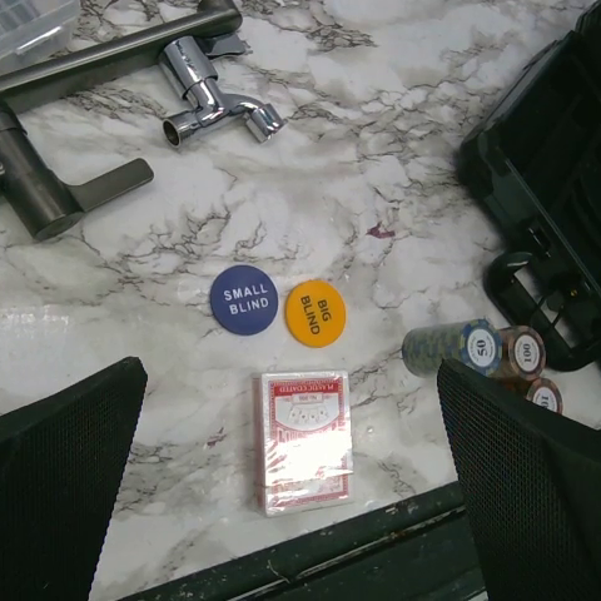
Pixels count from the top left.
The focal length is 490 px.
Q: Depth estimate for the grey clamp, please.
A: 26.1 cm
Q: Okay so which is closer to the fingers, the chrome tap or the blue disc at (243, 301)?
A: the blue disc
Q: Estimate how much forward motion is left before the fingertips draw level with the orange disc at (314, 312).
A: 14.4 cm
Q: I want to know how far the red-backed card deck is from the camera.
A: 32.2 cm
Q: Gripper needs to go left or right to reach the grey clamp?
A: left
